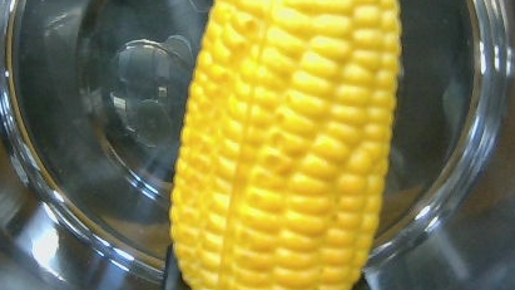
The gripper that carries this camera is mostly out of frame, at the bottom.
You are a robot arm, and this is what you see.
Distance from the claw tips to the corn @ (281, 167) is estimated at 2.4 inches.
